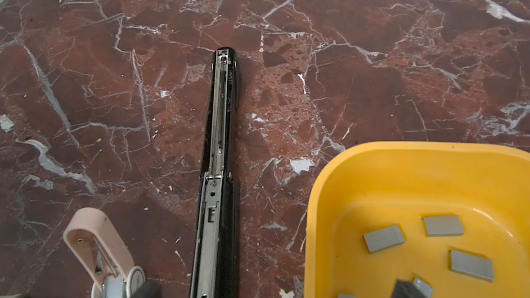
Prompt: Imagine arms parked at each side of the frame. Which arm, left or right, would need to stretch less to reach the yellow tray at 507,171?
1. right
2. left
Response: 1.

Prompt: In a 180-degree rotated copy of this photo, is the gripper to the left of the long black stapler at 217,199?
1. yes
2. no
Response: 1.

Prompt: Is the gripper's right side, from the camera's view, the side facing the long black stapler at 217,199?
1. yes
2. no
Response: 2.

